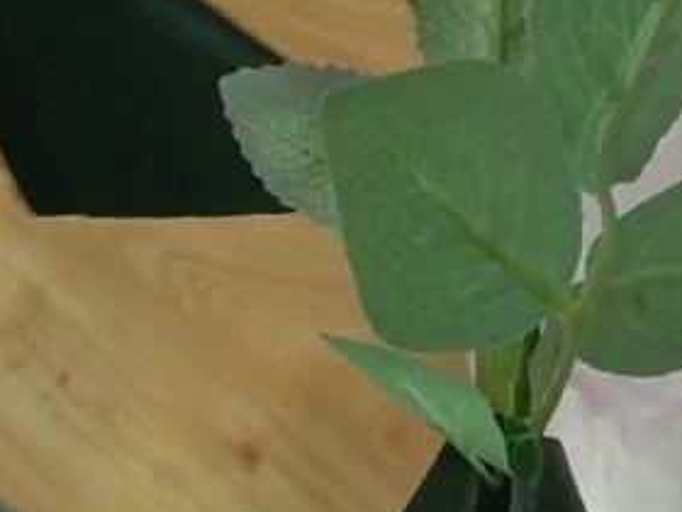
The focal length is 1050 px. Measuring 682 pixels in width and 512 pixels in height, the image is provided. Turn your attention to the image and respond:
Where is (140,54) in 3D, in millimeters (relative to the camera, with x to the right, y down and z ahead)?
(-32, -33, 185)

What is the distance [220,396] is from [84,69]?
0.35 metres

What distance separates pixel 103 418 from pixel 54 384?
0.04m

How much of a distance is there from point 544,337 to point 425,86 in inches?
1.40

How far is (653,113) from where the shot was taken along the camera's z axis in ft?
0.39

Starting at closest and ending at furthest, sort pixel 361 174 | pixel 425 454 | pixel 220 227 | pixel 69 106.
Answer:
1. pixel 361 174
2. pixel 69 106
3. pixel 425 454
4. pixel 220 227

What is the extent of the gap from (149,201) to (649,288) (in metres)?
0.11

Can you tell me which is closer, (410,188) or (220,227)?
(410,188)

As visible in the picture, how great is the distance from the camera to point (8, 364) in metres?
0.61

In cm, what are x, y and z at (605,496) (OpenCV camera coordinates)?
(10.4, 9.5, 39.8)

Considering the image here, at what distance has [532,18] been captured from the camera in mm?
118

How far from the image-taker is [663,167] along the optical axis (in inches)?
17.95

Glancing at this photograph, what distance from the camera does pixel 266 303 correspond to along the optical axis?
0.54 m

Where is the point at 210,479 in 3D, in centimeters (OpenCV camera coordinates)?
(-5.9, 10.6, 51.0)

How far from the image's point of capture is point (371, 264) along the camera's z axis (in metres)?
0.12

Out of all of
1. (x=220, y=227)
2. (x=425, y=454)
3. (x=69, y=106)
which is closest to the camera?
(x=69, y=106)

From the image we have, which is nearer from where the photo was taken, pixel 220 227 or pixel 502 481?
pixel 502 481

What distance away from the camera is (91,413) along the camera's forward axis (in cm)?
56.4

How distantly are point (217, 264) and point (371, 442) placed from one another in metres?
0.14

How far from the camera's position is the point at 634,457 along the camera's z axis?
39.7cm

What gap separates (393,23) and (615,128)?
0.47 m

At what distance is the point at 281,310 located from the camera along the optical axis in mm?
533

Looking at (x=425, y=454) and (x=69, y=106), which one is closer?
(x=69, y=106)
